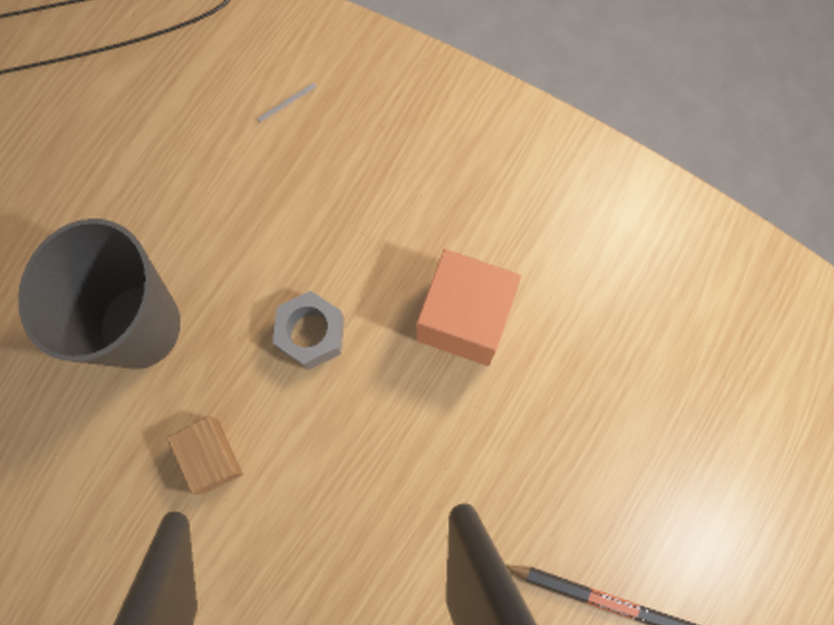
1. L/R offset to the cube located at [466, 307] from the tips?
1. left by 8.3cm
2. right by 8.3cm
2
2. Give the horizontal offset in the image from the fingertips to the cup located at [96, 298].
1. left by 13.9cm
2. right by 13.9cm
1
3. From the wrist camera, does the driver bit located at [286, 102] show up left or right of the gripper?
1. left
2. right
1
